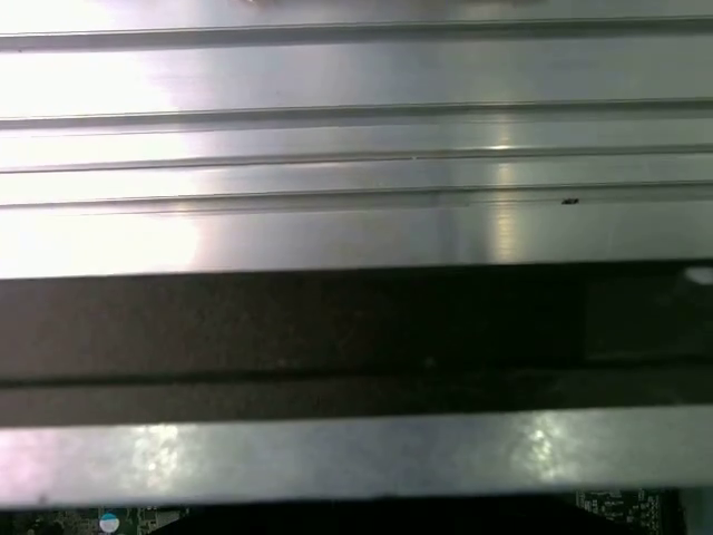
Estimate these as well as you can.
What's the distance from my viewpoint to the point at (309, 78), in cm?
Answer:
The depth is 21.2 cm.
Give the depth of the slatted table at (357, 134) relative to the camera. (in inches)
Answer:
It's about 8.5 in away.
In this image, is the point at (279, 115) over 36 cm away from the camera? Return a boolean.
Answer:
False
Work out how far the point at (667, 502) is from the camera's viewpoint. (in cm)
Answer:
It's about 18.4 cm away.
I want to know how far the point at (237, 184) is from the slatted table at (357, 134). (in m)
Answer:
The distance is about 0.064 m.
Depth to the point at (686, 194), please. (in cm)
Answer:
It's about 21.8 cm away.
